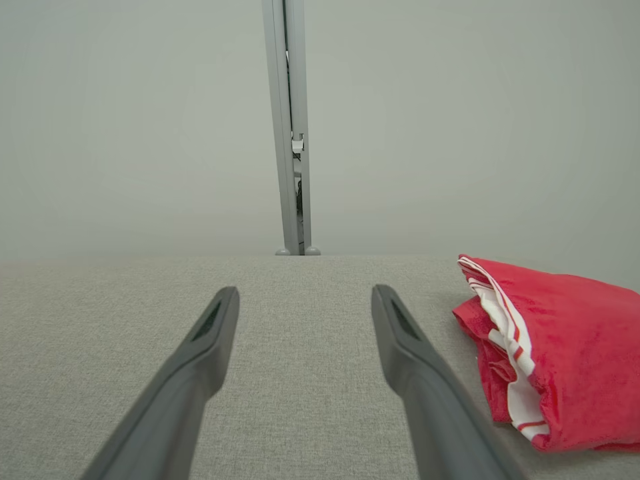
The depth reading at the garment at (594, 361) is 22.7 cm.
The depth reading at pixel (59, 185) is 74.9 cm.
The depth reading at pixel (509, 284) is 30.8 cm.
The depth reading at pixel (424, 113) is 67.9 cm.
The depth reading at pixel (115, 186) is 74.8 cm.
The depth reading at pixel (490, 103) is 66.7 cm.
